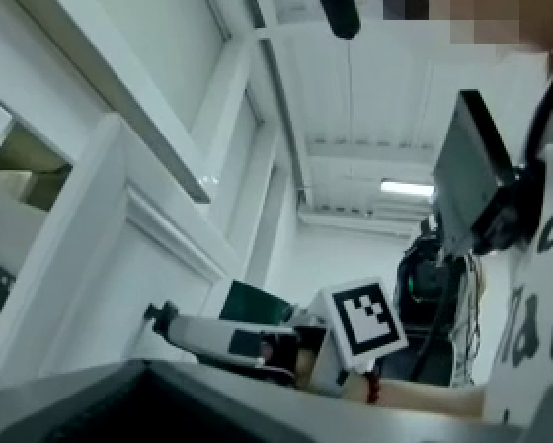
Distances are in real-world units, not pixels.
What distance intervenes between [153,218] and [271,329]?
0.126 m

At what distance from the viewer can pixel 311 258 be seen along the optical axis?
4511mm

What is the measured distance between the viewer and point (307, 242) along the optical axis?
4.610 m

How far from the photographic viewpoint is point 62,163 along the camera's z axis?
0.270 m

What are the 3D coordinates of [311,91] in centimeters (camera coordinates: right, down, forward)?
(38.1, -122.4, 287.3)

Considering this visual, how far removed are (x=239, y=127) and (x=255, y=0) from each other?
3.320 feet

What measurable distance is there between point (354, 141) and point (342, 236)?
1.600 m

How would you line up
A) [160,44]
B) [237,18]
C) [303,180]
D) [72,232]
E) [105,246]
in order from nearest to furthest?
[72,232] → [105,246] → [160,44] → [237,18] → [303,180]

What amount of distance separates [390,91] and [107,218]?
308.6cm

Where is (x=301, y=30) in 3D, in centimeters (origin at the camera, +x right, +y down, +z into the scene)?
(26.8, -139.3, 209.6)

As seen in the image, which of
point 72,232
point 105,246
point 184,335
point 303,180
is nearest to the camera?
point 72,232

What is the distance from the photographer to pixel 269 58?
2.453 meters

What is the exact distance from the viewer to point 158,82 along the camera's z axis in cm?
136.1

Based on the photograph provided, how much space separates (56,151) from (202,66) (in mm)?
1805

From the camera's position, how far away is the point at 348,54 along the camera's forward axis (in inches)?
96.32

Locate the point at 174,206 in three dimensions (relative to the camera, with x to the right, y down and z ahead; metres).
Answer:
(-0.079, -0.012, 0.229)

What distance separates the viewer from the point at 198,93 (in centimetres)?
176.6

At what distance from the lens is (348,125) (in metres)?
3.247

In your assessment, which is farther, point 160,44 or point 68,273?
point 160,44

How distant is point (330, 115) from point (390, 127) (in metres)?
0.627

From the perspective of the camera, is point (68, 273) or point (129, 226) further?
point (129, 226)

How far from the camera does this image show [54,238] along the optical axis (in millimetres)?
118

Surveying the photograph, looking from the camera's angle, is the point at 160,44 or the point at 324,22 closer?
the point at 160,44
